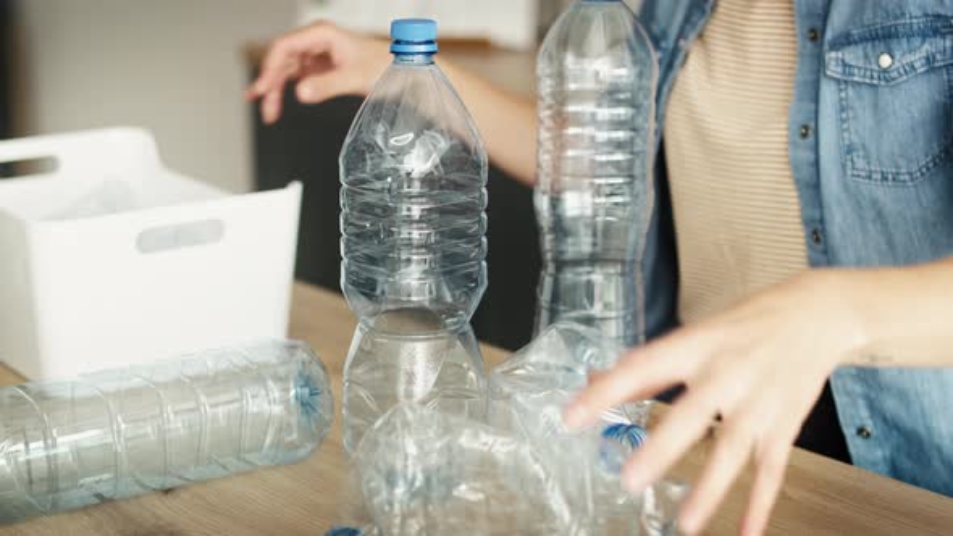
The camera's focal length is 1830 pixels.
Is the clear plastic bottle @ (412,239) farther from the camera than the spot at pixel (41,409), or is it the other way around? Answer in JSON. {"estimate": "clear plastic bottle @ (412,239)"}
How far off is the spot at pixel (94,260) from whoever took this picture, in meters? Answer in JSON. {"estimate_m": 1.18}
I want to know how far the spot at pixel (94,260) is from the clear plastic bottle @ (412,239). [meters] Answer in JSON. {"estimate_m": 0.23}
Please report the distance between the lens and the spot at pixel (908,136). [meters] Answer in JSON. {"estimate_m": 1.29}
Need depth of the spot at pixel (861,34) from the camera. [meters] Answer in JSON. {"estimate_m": 1.31}
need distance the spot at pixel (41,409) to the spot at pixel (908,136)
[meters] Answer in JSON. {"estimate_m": 0.62}
